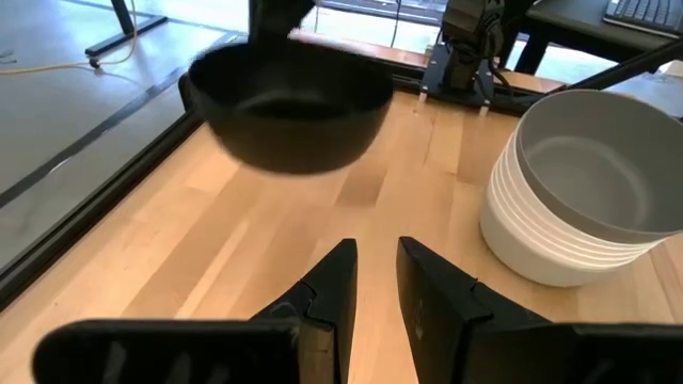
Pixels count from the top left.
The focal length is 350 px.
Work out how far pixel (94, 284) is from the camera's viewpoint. 0.332 metres.
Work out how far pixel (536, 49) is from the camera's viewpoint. 0.858 metres.
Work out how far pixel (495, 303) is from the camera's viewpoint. 0.064 metres.
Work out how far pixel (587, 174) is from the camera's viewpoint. 0.363 metres.
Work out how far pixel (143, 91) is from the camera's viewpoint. 2.151 metres.
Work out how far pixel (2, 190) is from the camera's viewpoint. 1.515 metres.
